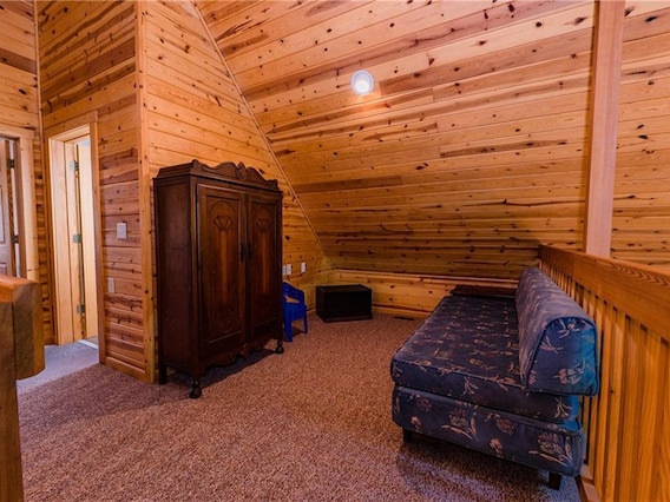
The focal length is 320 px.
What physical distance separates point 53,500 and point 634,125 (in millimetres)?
3758

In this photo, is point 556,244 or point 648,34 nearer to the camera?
point 648,34

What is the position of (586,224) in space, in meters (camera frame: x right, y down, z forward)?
(1.77, -0.19, 2.27)

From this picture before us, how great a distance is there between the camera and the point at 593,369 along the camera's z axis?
126 cm

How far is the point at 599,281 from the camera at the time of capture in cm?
144

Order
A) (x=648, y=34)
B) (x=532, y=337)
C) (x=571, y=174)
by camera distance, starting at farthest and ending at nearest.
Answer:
(x=571, y=174) > (x=648, y=34) > (x=532, y=337)

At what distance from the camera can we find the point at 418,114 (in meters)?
2.60

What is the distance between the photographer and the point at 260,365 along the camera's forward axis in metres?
2.69

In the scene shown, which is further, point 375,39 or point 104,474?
point 375,39

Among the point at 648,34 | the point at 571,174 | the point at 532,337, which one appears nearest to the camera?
the point at 532,337

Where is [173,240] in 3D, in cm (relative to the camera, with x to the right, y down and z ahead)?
(-113, -7, 223)

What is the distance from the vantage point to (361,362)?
2785 millimetres

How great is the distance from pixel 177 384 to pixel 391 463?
162cm

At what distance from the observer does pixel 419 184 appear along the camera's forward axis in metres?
3.11

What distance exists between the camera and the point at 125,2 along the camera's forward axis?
2.30m

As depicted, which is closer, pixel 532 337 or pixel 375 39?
pixel 532 337

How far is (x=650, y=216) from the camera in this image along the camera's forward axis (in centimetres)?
252

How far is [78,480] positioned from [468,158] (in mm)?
3208

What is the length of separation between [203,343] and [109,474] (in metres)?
0.84

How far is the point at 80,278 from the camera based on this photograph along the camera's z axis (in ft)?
10.5

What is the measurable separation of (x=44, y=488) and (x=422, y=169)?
3.18 metres

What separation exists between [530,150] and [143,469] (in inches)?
126

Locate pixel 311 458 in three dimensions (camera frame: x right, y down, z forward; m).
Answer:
(-0.12, 1.04, 1.60)
